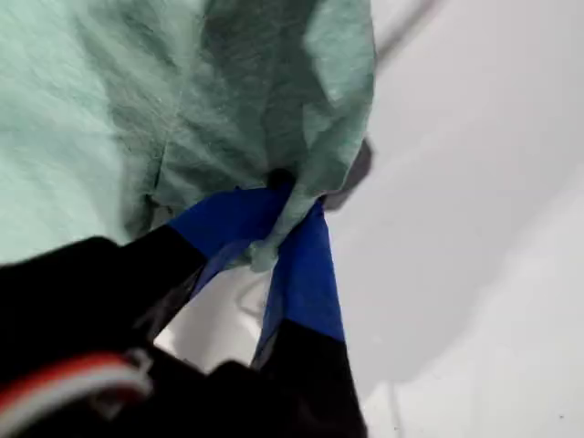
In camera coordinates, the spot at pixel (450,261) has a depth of 214 mm.
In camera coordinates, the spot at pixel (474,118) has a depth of 166 mm.
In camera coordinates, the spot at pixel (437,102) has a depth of 164 mm.
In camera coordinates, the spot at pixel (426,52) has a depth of 154 mm.
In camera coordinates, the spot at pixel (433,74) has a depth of 158 mm.
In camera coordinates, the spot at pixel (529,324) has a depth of 232 mm.
